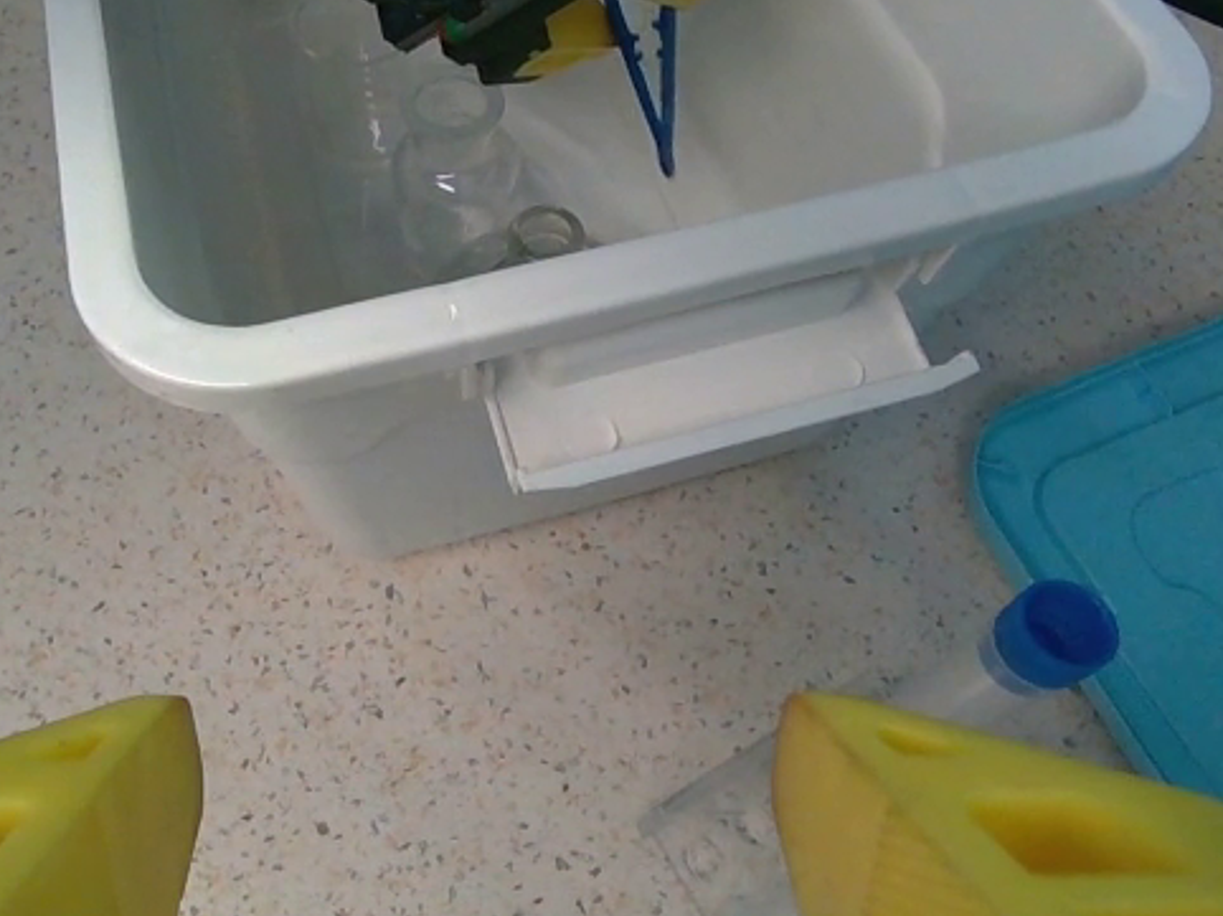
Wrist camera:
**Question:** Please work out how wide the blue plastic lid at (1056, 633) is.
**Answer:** 18 millimeters.

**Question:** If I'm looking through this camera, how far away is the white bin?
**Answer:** 270 millimeters.

